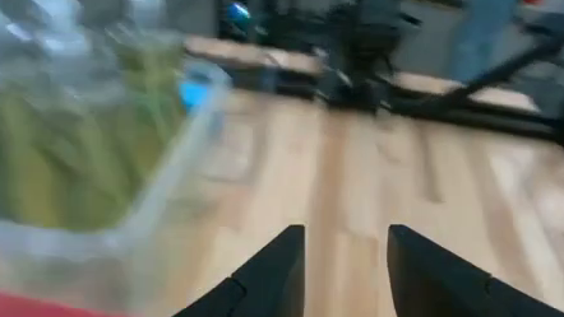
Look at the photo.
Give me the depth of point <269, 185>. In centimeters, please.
around 52.8 centimeters

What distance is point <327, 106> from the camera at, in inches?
around 28.0 inches

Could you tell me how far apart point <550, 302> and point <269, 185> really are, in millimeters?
around 342 millimeters

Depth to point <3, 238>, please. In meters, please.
around 0.236 meters

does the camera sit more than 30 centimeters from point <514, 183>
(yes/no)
yes

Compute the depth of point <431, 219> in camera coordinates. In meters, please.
around 0.497 meters

